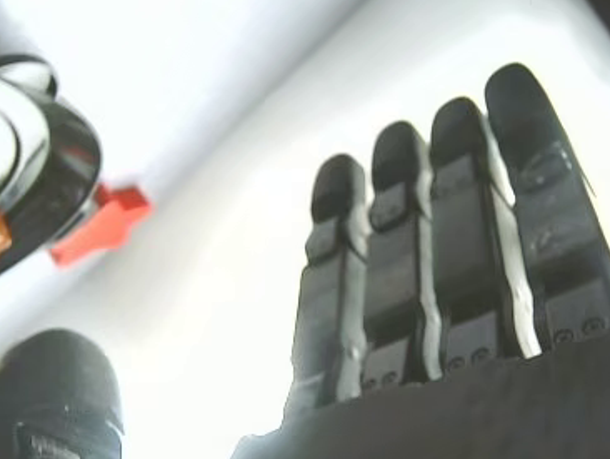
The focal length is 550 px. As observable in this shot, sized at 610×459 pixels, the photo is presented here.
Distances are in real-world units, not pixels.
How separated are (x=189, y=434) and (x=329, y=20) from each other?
0.303m

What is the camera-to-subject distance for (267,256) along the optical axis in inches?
14.25

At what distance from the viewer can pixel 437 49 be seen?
1.029 ft

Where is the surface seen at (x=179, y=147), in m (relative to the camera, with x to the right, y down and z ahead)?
(-0.070, -0.045, 0.324)

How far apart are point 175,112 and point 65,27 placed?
0.299ft

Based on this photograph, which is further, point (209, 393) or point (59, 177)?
point (209, 393)

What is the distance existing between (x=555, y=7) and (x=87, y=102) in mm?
245

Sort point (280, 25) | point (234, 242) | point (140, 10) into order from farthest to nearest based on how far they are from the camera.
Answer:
point (234, 242) > point (280, 25) > point (140, 10)

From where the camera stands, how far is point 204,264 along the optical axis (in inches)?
14.83

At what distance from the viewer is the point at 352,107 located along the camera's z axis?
1.076ft

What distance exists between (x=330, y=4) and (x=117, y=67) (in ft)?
0.392

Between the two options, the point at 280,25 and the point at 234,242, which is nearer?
the point at 280,25

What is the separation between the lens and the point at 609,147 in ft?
0.987

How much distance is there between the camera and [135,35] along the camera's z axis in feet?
0.755

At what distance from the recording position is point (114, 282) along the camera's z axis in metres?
0.402

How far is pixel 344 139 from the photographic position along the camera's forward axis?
13.04 inches

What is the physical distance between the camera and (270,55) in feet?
0.997

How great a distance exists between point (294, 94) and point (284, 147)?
31mm

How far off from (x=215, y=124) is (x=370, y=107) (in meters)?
0.089

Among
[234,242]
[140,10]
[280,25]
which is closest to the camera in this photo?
[140,10]

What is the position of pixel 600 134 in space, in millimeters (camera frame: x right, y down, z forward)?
(164, -53, 301)

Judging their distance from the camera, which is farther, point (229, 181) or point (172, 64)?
point (229, 181)

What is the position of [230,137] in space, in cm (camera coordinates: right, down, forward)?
(-4.4, -5.5, 35.0)
